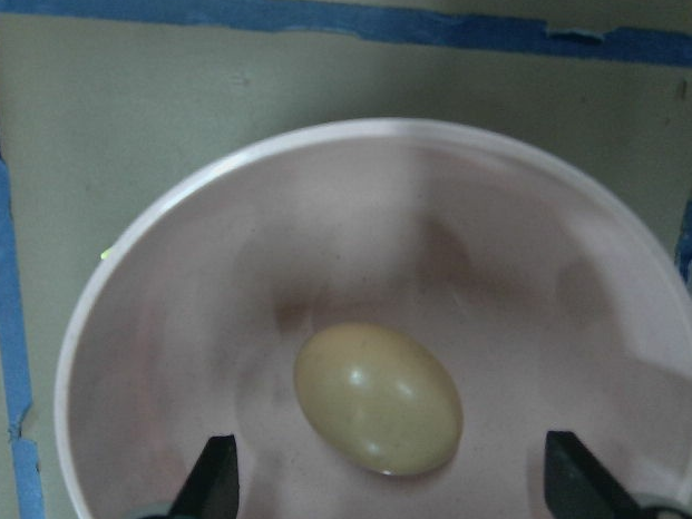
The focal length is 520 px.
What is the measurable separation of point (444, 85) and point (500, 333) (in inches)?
3.28

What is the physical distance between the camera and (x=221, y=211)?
0.12 metres

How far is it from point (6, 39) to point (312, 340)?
0.13 m

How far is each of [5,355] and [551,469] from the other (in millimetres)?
190

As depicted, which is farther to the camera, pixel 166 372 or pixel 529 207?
pixel 166 372

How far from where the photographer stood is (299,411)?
0.19 metres

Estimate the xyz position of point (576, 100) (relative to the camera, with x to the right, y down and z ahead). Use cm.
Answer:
(7.4, -5.1, 16.6)

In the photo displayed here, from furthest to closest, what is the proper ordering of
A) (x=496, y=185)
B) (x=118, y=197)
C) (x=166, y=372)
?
(x=118, y=197), (x=166, y=372), (x=496, y=185)

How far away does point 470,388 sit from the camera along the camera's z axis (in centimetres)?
18.1

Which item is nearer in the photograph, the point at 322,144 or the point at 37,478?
the point at 322,144

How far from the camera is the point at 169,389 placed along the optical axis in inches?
6.14

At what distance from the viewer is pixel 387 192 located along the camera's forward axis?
0.500 ft

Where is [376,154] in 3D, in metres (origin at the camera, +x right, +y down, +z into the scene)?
(0.007, -0.024, 0.118)

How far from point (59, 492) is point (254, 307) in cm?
12.0

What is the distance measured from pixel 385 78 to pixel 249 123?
0.05 meters

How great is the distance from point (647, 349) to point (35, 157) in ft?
0.62

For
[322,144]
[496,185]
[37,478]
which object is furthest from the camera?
[37,478]

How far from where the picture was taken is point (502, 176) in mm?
118

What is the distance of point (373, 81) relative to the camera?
0.538 ft

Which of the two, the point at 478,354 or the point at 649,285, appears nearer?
the point at 649,285

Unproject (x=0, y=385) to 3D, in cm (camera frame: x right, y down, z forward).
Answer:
(-13.0, 4.8, 19.4)

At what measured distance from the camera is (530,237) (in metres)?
0.14

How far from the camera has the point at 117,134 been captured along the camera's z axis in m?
0.17
